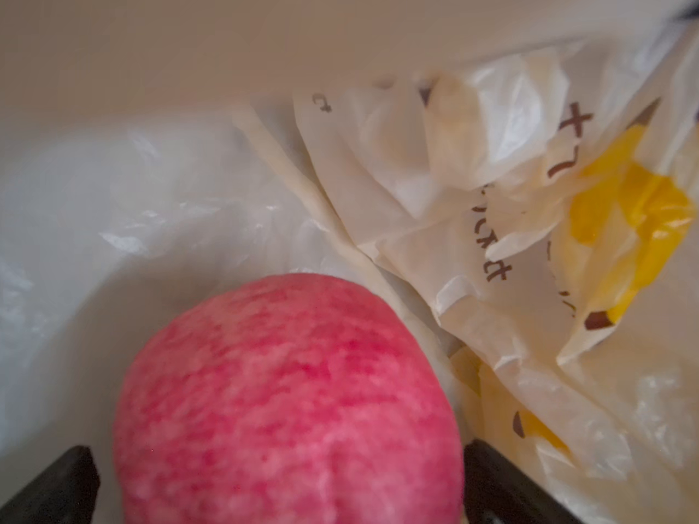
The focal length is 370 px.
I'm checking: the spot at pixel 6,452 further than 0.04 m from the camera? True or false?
True.
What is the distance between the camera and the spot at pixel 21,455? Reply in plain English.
Looks like 0.089 m.
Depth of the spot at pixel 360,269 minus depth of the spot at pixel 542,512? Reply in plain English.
Around 0.077 m deeper.
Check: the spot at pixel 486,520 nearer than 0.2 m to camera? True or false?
True.
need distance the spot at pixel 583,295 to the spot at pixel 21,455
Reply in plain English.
Straight line: 0.161 m.
